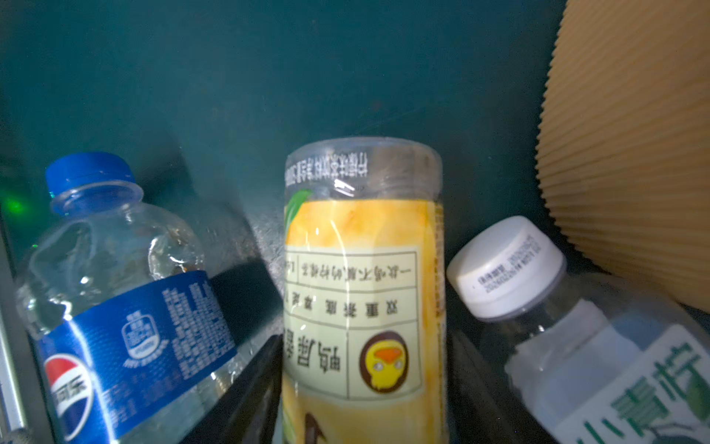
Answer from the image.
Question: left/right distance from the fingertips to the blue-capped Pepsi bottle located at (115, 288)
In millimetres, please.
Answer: In the left-right direction, the blue-capped Pepsi bottle located at (115, 288) is displaced from the claw by 92 mm to the left.

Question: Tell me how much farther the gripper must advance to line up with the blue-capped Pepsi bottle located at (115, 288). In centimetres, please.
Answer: The forward distance from the fingertips along the tool axis to the blue-capped Pepsi bottle located at (115, 288) is 1.1 cm.

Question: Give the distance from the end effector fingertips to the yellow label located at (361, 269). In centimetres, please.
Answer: The yellow label located at (361, 269) is located 3.9 cm from the end effector's fingertips.

